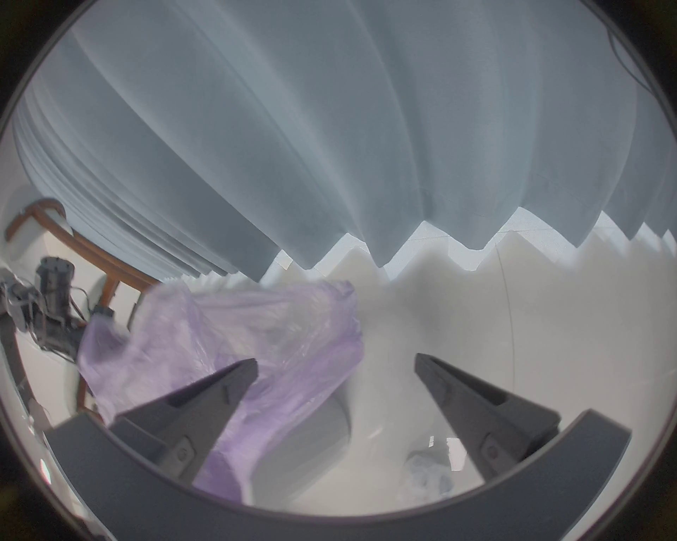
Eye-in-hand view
Quick one: the spot at (180, 261) nearer the lens than the spot at (315, 105)? Yes or no?
No.
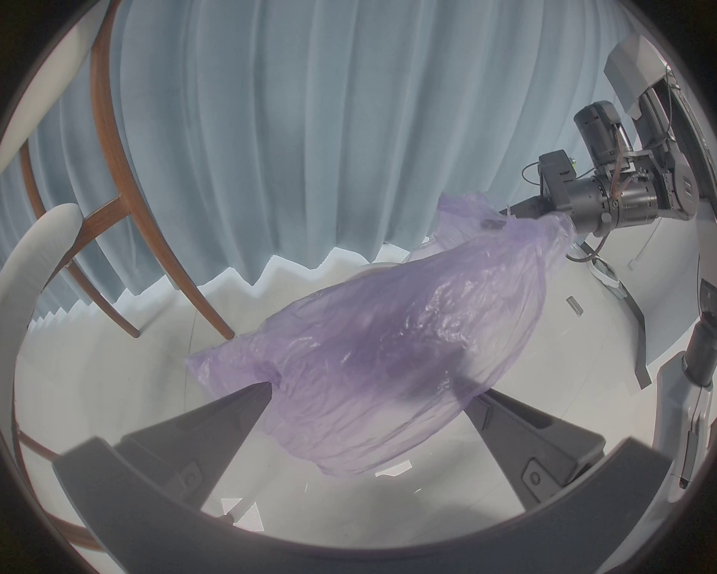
Quick one: the spot at (396, 236) nearer the lens than the spot at (324, 237)? Yes or no?
No.
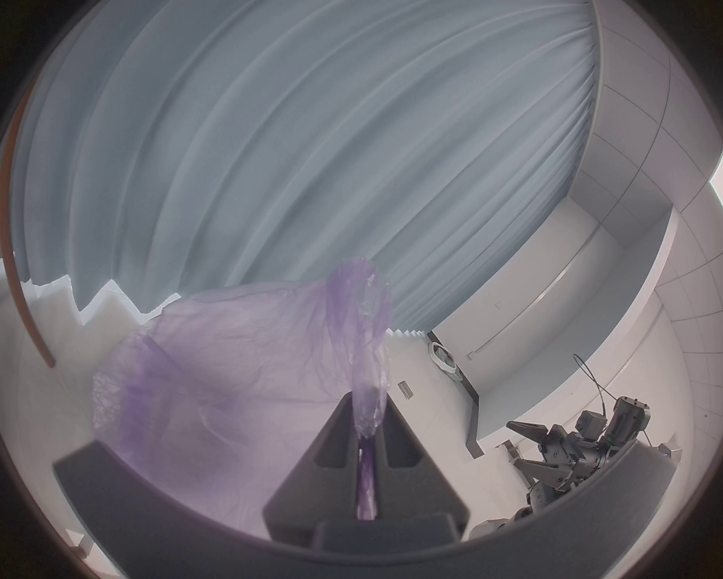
Quick one: the spot at (493, 222) nearer the lens than the spot at (417, 203)? Yes or no?
No.
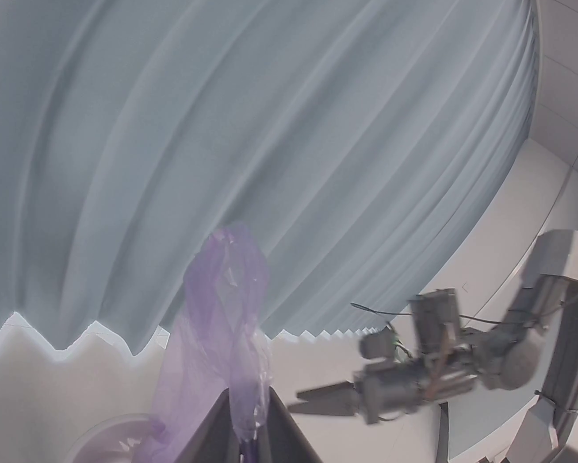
Quick one: the spot at (347, 90) nearer the lens than the spot at (185, 141)? Yes or no?
No.
